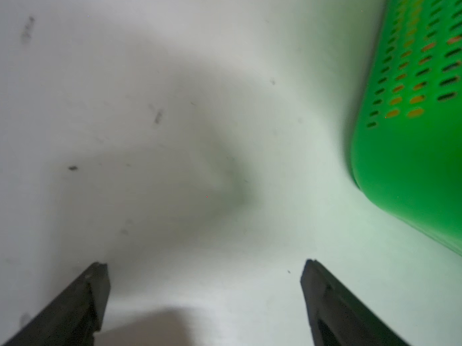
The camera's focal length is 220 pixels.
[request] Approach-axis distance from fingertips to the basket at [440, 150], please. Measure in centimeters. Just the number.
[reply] 2.1
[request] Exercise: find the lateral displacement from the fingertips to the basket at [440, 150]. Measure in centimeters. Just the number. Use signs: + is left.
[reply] -9.9
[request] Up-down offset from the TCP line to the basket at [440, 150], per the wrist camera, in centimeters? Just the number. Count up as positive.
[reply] 4.3
